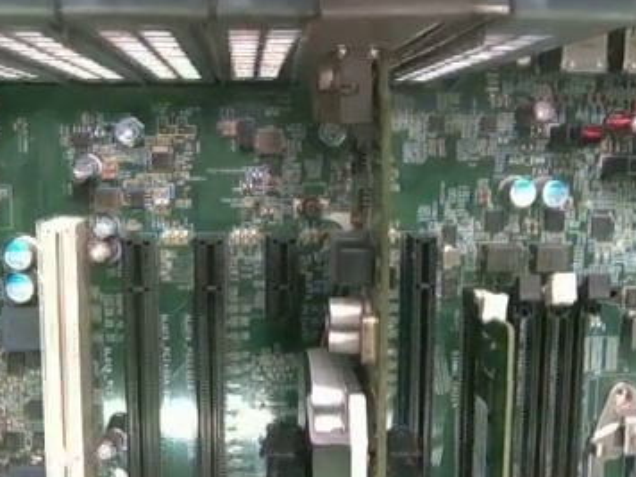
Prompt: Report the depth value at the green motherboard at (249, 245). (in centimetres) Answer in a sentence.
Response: That's 20.8 centimetres.

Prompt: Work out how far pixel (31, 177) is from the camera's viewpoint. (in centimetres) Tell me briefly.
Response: Somewhere near 19.9 centimetres.

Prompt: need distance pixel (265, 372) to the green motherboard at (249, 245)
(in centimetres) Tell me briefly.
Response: Just about 3.9 centimetres.

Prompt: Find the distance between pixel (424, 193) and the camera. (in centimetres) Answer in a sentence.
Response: Its depth is about 21.1 centimetres.

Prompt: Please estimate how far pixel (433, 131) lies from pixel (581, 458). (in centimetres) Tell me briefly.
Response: Around 11.4 centimetres, point to point.

